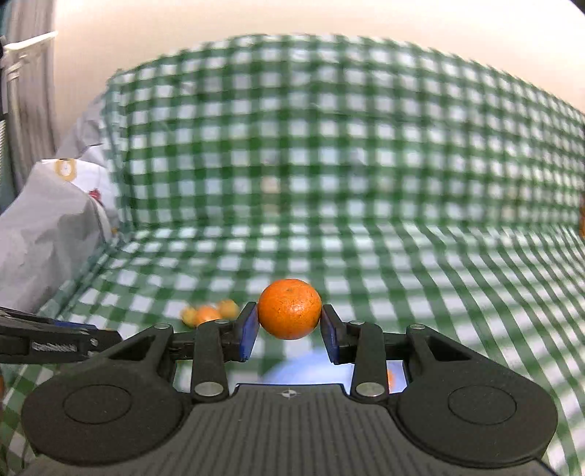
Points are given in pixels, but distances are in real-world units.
Let me check the distance from the spot at x=375, y=151 to the spot at x=101, y=357.
Estimated: 0.577 m.
The spot at x=371, y=266 and the spot at x=457, y=171: which one is nearer to the camera?
The spot at x=371, y=266 is in front.
Measure how much further back the spot at x=143, y=220 is relative to the spot at x=101, y=357.
That's about 0.520 m.
How far is the spot at x=289, y=81 from me, looking through this camera?
0.491 m, roughly.
